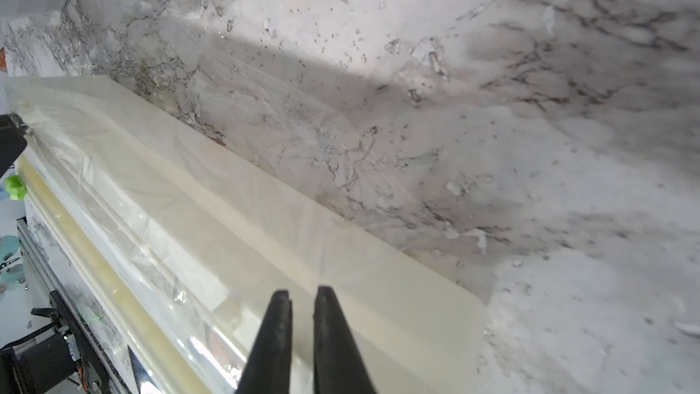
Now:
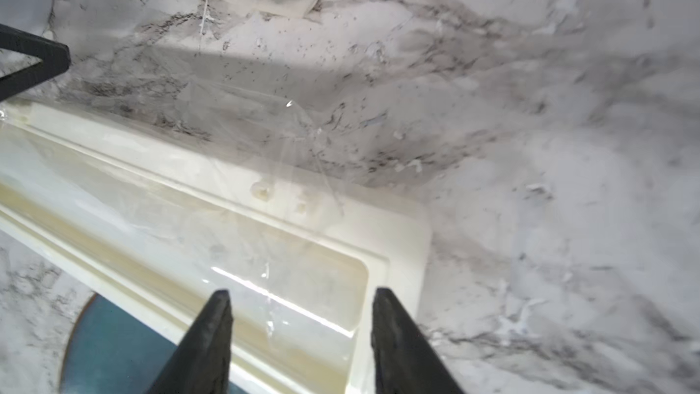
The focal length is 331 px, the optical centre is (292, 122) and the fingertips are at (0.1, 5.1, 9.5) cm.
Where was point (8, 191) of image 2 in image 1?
[42, 189]
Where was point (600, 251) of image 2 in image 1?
out of view
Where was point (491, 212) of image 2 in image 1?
[596, 338]
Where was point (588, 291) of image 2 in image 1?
out of view
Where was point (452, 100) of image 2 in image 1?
[554, 155]
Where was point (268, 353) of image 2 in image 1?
out of view
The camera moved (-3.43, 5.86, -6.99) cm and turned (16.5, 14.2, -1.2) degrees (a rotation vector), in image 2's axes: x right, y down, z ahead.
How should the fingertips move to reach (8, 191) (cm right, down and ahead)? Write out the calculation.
Match in image 1: (42, 189)
Lens distortion: small
Without the rotation = (42, 189) rotated by (-16.5, -14.2, 1.2) degrees = (-175, 328)
Disparity in x = -175 - 8 = -183 px
Pixels from centre = -175 - 292 = -467 px
Depth = (focal length · move right - pixels from centre · move ahead) / disparity = (331 · (-3.43) - (-467) · (-6.99)) / (-183) = (-1135.33 - 3264.33) / (-183) = -4399.66 / (-183) = 24.0 cm
Right of the camera ≈ -20.7 cm
Down from the camera ≈ 4.6 cm
From the fingertips = (right, down, depth) - fingertips = (-20.7, 4.6, 24.0) - (0.1, 5.1, 9.5) = (-20.8, -0.5, 14.5) cm
Would closing now pinch that exact spot? no
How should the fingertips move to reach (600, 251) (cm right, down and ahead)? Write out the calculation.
Match in image 1: out of view, so can't triangulate
Estimated depth ≈ 16.1 cm
Right of the camera ≈ 15.0 cm
Down from the camera ≈ 5.9 cm
From the fingertips = (right, down, depth) - fingertips = (15.0, 5.9, 16.1) - (0.1, 5.1, 9.5) = (14.9, 0.8, 6.6) cm
Would closing now pinch that exact spot? no
